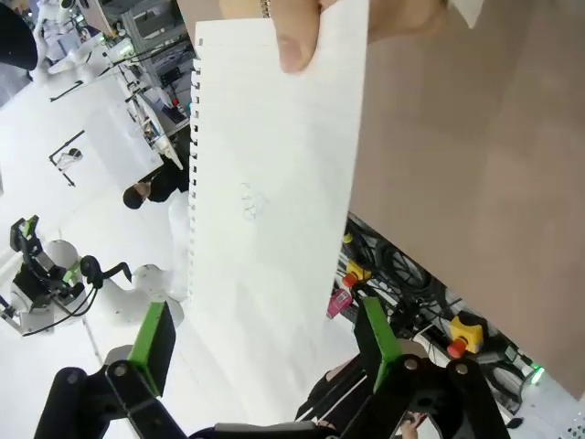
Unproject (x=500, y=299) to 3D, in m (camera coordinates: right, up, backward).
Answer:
(0.264, -0.093, -0.360)

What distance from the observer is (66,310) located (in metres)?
0.45

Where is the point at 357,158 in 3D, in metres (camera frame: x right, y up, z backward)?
(0.089, 0.094, -0.447)

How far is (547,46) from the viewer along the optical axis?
0.500 feet

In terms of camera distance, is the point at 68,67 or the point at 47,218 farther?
the point at 47,218

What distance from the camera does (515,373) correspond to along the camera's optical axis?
1.971ft

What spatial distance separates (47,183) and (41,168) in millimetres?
150

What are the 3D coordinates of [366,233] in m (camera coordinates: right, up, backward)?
(0.192, -0.018, -0.854)

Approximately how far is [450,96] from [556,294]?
0.23 metres

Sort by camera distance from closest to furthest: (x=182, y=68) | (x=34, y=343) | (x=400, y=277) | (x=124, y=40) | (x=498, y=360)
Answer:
(x=498, y=360)
(x=400, y=277)
(x=124, y=40)
(x=182, y=68)
(x=34, y=343)

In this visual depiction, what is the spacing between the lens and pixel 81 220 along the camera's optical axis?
2723 millimetres

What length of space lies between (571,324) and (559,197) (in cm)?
16.5

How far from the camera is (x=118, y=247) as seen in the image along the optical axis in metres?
2.71

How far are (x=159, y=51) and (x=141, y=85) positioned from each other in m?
0.43

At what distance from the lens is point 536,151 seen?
214 millimetres

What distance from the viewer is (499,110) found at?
22.3cm

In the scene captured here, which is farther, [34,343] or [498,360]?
[34,343]

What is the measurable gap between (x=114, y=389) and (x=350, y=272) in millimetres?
966

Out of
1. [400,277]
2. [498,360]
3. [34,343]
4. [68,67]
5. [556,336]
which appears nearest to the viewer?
[556,336]

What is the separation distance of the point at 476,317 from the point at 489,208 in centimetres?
49.4

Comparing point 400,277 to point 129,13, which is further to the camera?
point 129,13

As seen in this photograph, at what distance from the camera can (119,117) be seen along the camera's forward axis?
210.2 cm

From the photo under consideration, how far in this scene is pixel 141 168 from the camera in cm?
229.3
